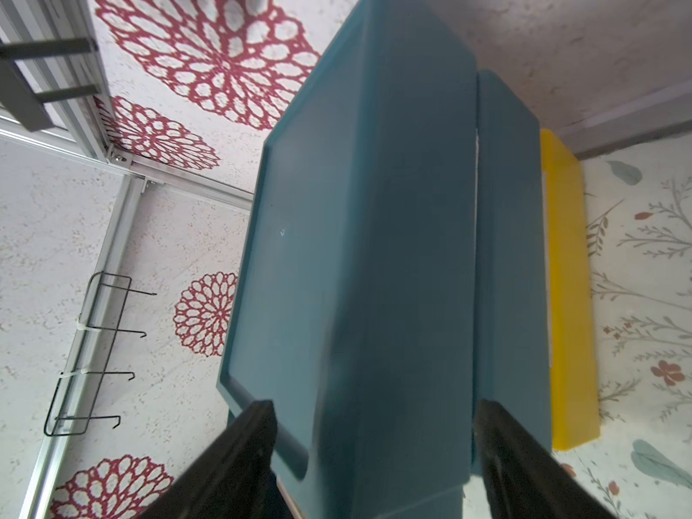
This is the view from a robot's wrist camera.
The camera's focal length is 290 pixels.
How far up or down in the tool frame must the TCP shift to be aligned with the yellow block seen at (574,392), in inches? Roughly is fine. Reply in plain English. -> For the arm to point straight at the yellow block seen at (574,392), its up/down shift in the gripper's own frame is 3 in down.
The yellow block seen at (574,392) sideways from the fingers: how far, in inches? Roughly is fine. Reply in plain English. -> Laterally, the yellow block seen at (574,392) lies away from the gripper tips by 5 in right.
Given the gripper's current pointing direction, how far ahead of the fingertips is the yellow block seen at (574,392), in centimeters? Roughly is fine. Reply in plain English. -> In the pointing direction, the distance still to close between the jaws and the yellow block seen at (574,392) is 7 cm.
